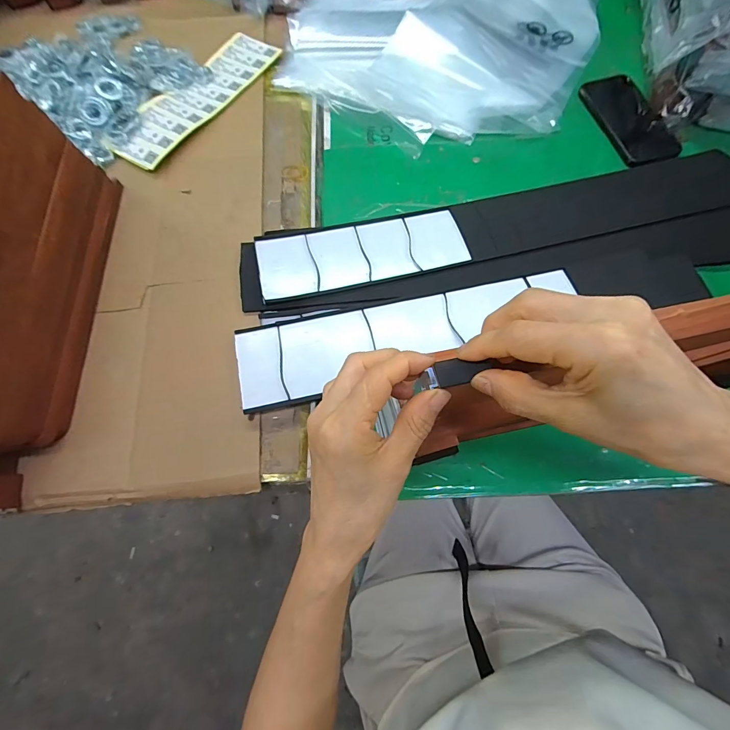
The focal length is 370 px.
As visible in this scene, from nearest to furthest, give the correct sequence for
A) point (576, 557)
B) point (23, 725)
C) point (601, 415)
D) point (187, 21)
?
point (601, 415) → point (576, 557) → point (187, 21) → point (23, 725)

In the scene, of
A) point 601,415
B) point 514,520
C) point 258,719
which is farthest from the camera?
point 514,520

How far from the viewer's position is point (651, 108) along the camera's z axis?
22.19 inches

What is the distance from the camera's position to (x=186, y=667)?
3.004 ft

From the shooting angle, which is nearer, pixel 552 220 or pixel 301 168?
pixel 552 220

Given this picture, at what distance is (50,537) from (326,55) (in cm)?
129.0

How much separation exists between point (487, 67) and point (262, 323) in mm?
514

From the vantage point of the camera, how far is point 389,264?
46.1 cm

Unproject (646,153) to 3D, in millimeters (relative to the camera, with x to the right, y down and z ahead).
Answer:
(433, -324, 575)

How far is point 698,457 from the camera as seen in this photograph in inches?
6.25

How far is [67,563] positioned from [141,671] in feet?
1.084

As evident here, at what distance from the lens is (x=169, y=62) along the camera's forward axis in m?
0.585

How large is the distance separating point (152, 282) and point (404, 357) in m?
0.405

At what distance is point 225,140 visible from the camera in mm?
551

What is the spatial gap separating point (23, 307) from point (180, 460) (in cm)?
20.8

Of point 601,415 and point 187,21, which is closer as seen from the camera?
point 601,415

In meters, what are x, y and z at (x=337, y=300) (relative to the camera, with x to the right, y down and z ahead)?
(-0.034, -0.077, 0.451)

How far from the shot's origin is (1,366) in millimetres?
329

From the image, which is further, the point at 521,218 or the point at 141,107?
the point at 141,107

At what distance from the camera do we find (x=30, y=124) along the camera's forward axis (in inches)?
15.05

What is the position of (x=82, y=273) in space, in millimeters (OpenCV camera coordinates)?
(-334, -109, 443)

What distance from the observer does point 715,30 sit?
17.53 inches

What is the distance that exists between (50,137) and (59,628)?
45.67 inches
